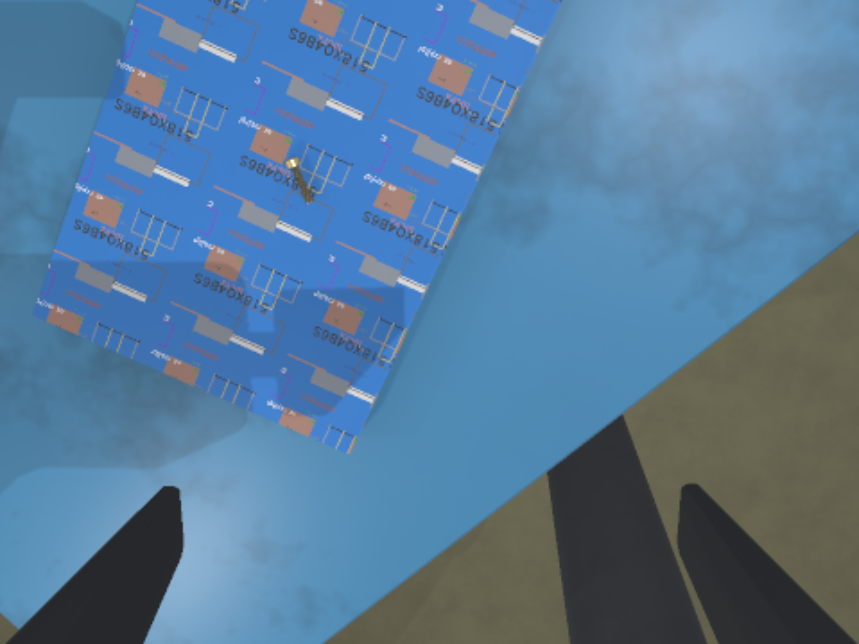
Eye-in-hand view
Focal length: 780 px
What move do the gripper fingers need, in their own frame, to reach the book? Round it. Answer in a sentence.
The fingertips need to go 3 in left, 3 in up and 8 in forward.

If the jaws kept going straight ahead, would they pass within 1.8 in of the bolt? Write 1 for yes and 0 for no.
0

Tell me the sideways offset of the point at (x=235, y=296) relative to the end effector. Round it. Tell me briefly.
Just about 4 in left.

